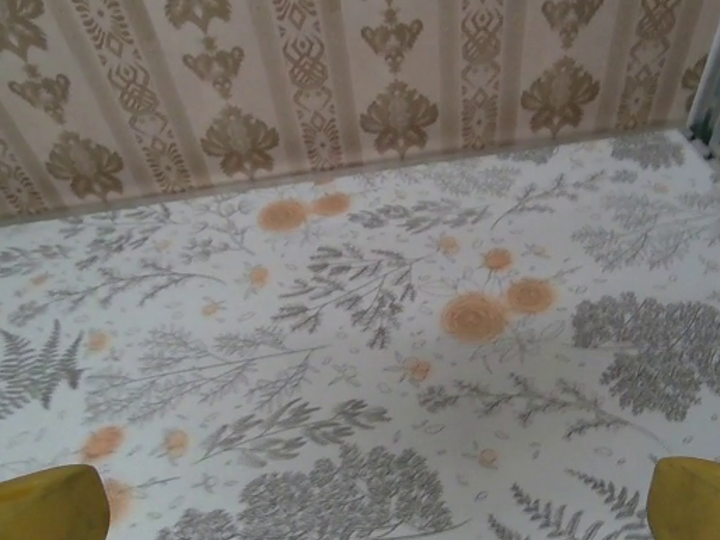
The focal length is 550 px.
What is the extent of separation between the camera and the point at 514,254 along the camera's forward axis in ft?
1.259

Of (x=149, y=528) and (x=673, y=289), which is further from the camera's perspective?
(x=673, y=289)

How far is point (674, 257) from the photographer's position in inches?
14.31

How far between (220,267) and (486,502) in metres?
0.251

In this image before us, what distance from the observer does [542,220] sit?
40.4 centimetres

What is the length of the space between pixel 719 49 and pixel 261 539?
504mm

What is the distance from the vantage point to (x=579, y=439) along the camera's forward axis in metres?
0.285

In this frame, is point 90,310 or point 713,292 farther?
point 90,310

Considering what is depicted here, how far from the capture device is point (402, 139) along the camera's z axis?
19.62 inches

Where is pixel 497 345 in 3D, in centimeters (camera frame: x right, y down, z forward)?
(8.5, 4.6, 33.3)

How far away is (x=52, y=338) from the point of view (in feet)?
1.258

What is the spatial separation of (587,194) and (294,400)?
0.270 metres

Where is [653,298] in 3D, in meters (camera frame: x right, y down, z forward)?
(0.187, 0.018, 0.343)

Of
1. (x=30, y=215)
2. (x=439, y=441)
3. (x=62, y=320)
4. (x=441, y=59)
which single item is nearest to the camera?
(x=439, y=441)

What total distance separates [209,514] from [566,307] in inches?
9.55

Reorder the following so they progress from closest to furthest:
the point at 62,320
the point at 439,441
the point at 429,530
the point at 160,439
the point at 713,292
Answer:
the point at 429,530 < the point at 439,441 < the point at 160,439 < the point at 713,292 < the point at 62,320

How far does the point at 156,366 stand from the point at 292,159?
23.2cm

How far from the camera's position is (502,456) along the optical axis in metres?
0.284

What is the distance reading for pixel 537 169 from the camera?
1.471 ft

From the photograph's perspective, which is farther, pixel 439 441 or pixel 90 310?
pixel 90 310

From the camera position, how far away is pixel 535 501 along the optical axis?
0.266 metres

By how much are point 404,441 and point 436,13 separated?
12.52 inches

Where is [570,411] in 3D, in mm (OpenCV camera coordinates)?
(116, 78, 296)
